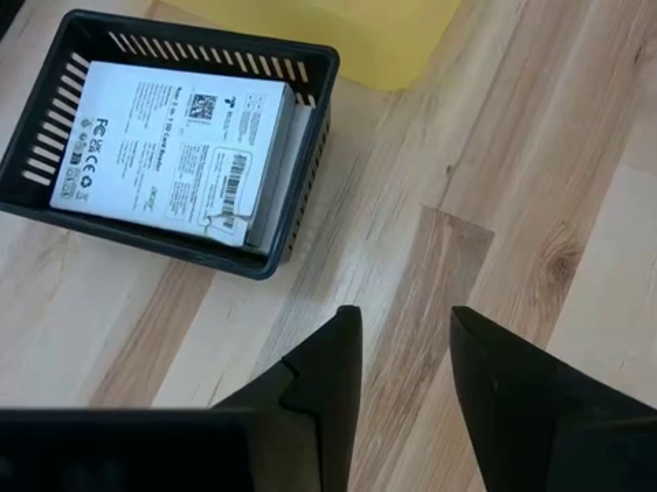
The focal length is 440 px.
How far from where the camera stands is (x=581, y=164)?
0.728 feet

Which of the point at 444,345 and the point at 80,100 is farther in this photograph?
the point at 80,100

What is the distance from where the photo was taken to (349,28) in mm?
203

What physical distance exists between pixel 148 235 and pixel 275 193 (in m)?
0.065

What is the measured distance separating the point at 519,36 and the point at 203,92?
179 mm

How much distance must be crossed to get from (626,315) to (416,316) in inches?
4.01

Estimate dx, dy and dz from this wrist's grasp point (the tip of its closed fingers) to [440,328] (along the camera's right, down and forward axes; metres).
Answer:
(0.037, 0.022, 0.113)

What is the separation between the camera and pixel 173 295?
25.7cm

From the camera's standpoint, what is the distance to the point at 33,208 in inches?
9.06

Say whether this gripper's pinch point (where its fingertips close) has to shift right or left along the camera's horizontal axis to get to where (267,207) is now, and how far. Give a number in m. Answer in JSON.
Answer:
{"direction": "left", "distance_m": 0.050}

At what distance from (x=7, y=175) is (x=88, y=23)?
89mm

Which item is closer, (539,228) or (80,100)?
(539,228)

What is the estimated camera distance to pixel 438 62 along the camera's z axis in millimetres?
253

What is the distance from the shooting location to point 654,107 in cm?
22.0

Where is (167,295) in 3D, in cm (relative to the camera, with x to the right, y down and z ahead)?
(-9.0, 2.8, 25.8)

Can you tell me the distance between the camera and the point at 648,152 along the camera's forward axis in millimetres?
215

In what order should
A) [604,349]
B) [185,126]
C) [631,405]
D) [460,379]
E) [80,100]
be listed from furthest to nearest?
[80,100] > [185,126] > [604,349] > [460,379] > [631,405]

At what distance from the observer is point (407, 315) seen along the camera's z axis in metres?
0.226

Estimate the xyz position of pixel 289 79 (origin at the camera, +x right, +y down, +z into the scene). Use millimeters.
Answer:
(-19, -86, 232)

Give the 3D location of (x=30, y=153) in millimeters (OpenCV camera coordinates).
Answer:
(-153, -48, 242)

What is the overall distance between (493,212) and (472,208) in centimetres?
1.1

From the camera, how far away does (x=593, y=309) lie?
20.6 centimetres

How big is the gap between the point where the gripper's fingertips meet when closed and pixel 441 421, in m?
0.127

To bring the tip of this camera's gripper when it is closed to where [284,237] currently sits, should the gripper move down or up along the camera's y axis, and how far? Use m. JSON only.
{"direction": "up", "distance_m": 0.024}

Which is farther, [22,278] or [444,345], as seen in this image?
[22,278]

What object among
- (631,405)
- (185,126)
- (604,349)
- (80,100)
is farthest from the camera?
(80,100)

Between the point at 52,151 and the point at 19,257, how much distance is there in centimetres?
7.9
